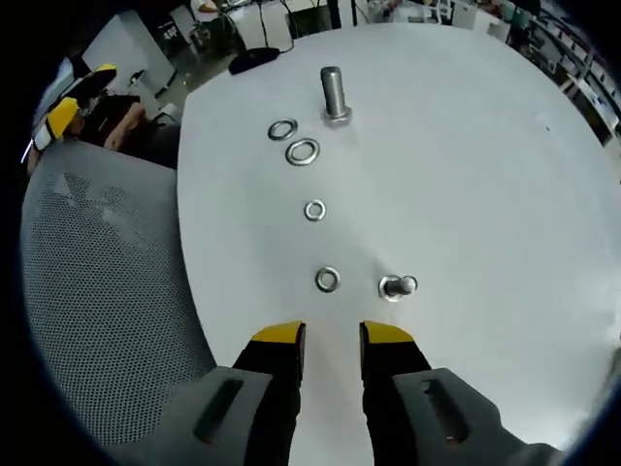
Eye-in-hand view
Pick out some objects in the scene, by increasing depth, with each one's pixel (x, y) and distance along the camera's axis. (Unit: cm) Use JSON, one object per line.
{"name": "silver metal washer", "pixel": [331, 271], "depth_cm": 15.8}
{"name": "silver metal bolt", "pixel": [336, 113], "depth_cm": 18.8}
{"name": "silver metal washer", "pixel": [314, 145], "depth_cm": 19.7}

